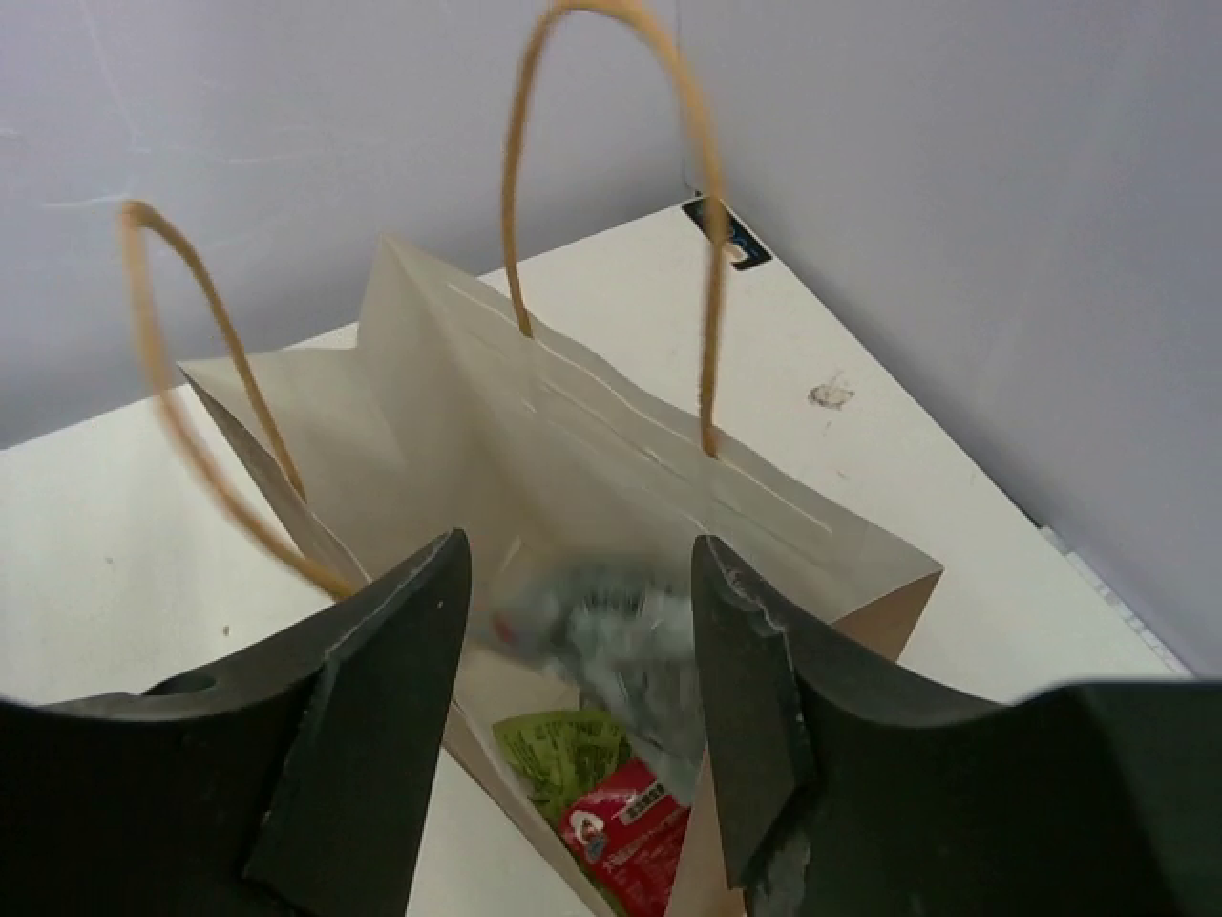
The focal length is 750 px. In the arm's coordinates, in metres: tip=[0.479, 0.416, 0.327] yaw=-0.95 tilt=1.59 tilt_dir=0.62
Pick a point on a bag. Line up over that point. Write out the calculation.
Bag: at (573, 440)
Going straight down, the gripper lands at: (643, 881)
Offset right in the picture ≈ -0.012 m
Offset up in the picture ≈ 0.087 m
Picture right, in the arm's axes = (cos(yaw), sin(yaw)) = (cos(-0.95), sin(-0.95)) = (0.582, -0.813)
Picture up, in the arm's axes = (-sin(yaw), cos(yaw)) = (0.813, 0.582)
Move = offset right * picture right + offset up * picture up = -0.012 * (0.582, -0.813) + 0.087 * (0.813, 0.582) = (0.064, 0.060) m
Goal = tip + move = (0.479, 0.416) + (0.064, 0.060) = (0.543, 0.476) m
Distance to move = sqrt(0.064^2 + 0.060^2) = 0.088 m
Already lined up (within 0.02 m)? 0.088 >= 0.02, so no
